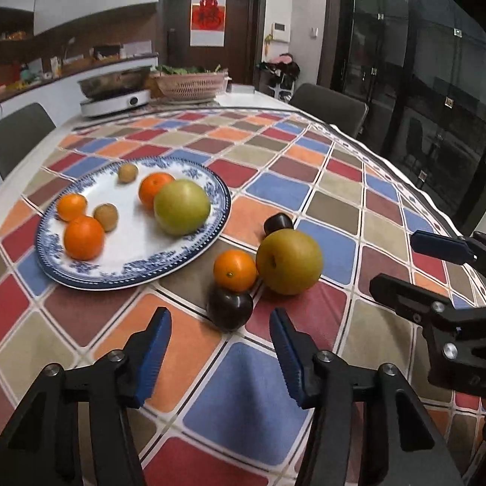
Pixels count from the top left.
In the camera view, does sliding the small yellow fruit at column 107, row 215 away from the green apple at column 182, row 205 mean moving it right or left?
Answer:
left
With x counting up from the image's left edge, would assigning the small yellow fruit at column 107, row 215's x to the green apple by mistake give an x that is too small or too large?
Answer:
too small
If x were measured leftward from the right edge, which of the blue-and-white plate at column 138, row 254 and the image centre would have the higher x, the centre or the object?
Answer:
the object
